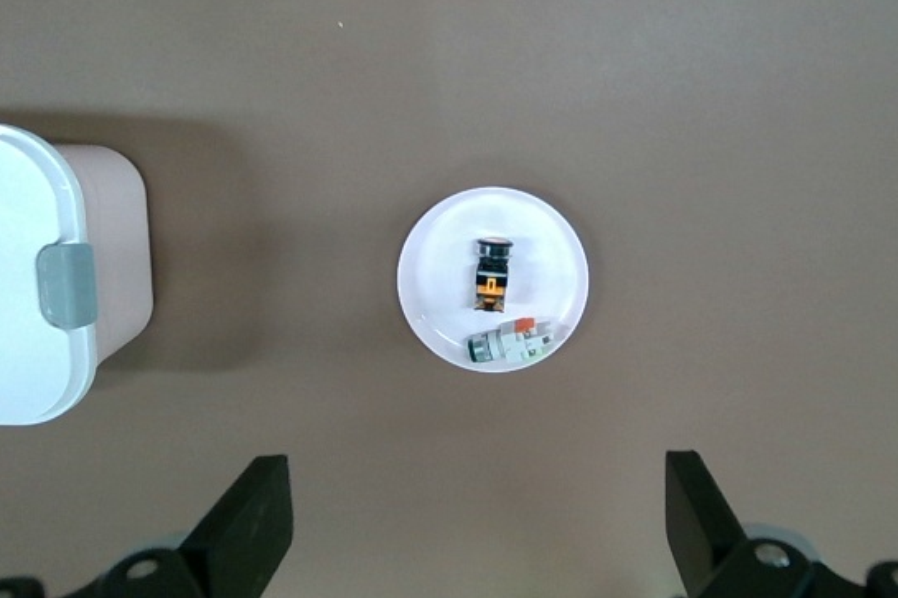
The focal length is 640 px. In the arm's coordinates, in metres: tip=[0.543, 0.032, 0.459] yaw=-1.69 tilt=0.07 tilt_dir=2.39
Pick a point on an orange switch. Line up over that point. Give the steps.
Orange switch: at (491, 272)
Going straight down, the gripper lands at: (522, 215)
Gap right in the image ≈ -0.028 m
Gap up in the image ≈ -0.050 m
Image right, in the arm's axes = (cos(yaw), sin(yaw)) = (cos(-1.69), sin(-1.69)) = (-0.119, -0.993)
Image up, in the arm's axes = (-sin(yaw), cos(yaw)) = (0.993, -0.119)
Move = gap right × image right + gap up × image up = -0.028 × (-0.119, -0.993) + (-0.050) × (0.993, -0.119) = (-0.046, 0.034) m
New position = tip + move = (0.543, 0.032) + (-0.046, 0.034) = (0.497, 0.066) m
Length of the move = √((-0.046)² + 0.034²) = 0.057 m
Lined up before the move (within 0.02 m)? 0.057 ≥ 0.02, so no
